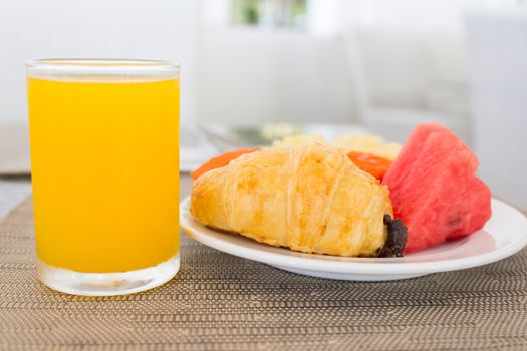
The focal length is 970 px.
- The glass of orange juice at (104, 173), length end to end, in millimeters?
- 104 millimeters
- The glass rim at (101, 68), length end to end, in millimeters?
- 67 millimeters
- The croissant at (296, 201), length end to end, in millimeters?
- 91 millimeters
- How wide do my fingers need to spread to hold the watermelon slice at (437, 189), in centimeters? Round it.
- 6 centimeters
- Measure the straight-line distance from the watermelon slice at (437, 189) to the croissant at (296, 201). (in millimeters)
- 76 millimeters
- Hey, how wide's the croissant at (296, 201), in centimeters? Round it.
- 5 centimeters
